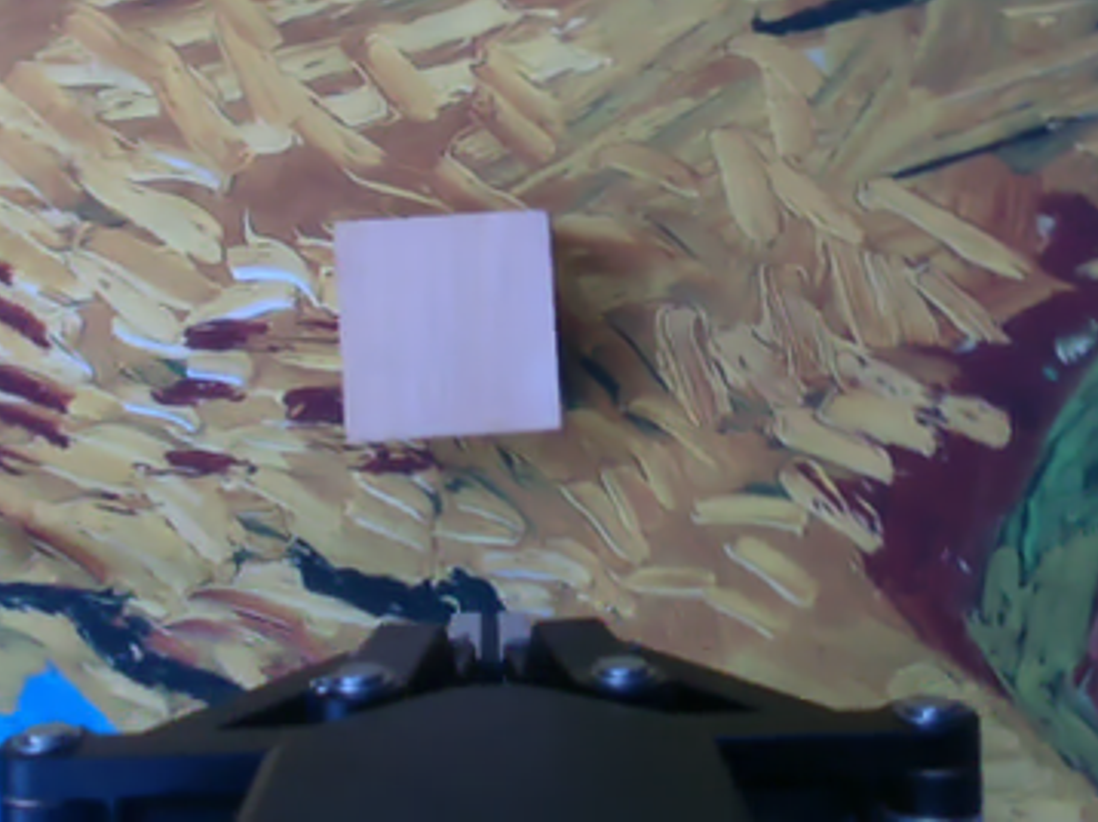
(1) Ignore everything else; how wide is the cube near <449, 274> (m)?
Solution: 0.057 m
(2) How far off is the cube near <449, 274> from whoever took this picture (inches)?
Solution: The camera is 14.6 in from the cube near <449, 274>.
